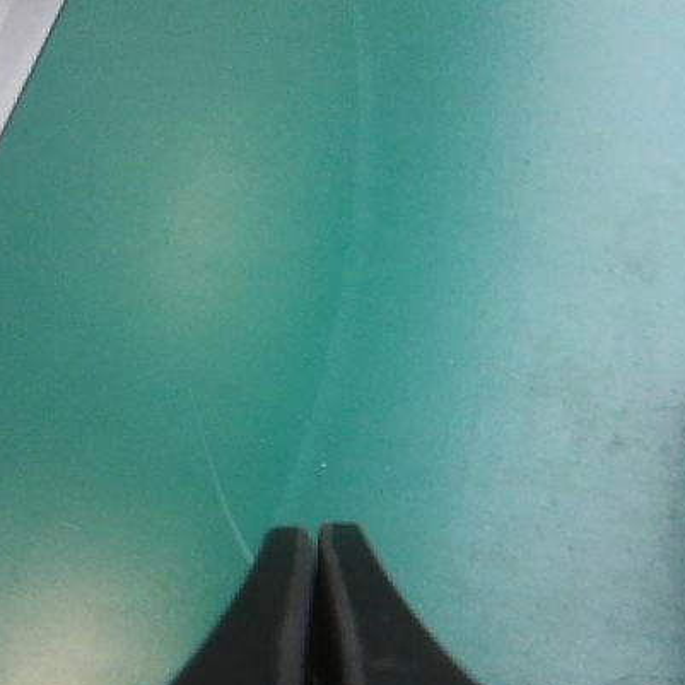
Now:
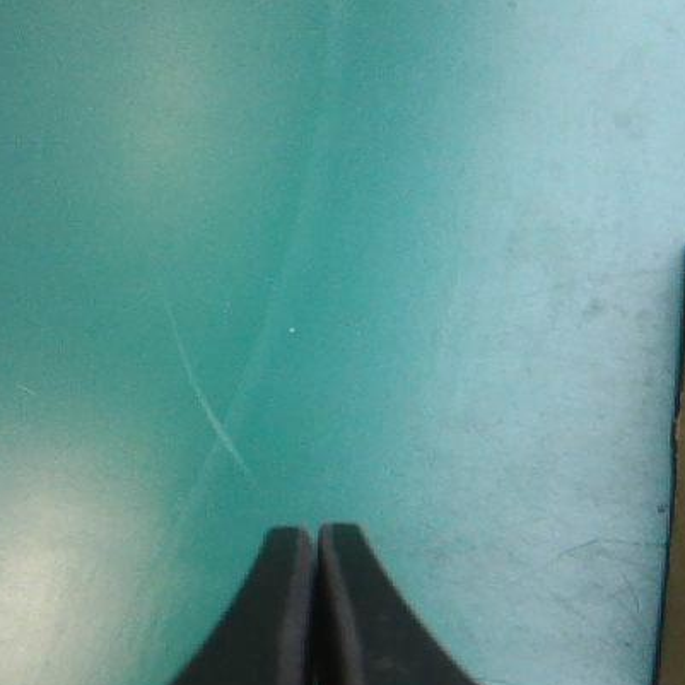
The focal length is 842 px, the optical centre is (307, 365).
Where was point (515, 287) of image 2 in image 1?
[538, 423]
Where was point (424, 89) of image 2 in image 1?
[445, 238]
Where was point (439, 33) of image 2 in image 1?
[458, 187]
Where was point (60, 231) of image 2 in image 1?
[105, 371]
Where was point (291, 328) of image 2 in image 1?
[322, 463]
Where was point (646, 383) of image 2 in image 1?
[673, 518]
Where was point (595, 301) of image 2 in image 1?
[617, 436]
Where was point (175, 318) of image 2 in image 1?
[211, 453]
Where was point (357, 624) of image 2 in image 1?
on the gripper
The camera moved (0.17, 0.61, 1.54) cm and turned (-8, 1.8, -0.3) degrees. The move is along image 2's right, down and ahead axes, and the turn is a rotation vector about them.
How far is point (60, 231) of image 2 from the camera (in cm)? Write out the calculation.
Same point in image 1: (105, 371)
Lens distortion: small
Corrected for the turn = (105, 371) rotated by (8, -1.8, 0.3) degrees = (75, 251)
Disparity in y = 251 - 231 = 20 px
Pixels from centre = 251 - 365 = -114 px
Depth = (focal length * move down - pixels from centre * move ahead) / disparity = (842 * 0.61 - (-114) * 1.54) / 20 = (513.62 - (-175.56)) / 20 = 689.18 / 20 = 34.5 cm
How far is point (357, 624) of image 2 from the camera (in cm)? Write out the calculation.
Same point in image 1: it moves with the camera, so can't triangulate
Estimated depth ≈ 8.8 cm
